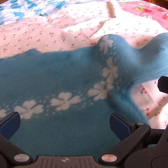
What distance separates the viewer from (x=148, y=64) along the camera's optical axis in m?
0.264

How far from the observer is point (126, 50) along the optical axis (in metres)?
0.299

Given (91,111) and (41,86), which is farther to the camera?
(41,86)

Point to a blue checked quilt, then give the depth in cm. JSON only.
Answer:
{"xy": [23, 6], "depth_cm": 71.5}

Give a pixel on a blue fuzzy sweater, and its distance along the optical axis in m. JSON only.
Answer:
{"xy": [43, 80], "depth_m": 0.314}

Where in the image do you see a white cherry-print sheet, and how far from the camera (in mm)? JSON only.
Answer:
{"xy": [3, 44], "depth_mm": 432}

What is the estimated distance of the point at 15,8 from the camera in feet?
2.199

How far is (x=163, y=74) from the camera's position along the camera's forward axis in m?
0.262

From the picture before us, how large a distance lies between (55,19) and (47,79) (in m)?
0.351

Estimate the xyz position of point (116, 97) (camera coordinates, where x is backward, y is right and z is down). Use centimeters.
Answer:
(-26.3, 5.8, 2.5)

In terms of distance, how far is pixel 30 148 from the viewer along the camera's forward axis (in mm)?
210

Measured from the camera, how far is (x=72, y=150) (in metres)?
0.213

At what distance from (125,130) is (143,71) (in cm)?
17.5

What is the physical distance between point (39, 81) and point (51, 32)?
0.206 meters

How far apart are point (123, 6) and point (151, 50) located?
0.493 meters

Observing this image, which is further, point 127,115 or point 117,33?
point 117,33

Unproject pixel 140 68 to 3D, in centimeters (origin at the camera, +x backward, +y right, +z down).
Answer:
(-25.9, 10.5, -2.8)

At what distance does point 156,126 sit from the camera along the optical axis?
230 millimetres

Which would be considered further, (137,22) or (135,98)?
(137,22)

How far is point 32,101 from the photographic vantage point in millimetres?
278
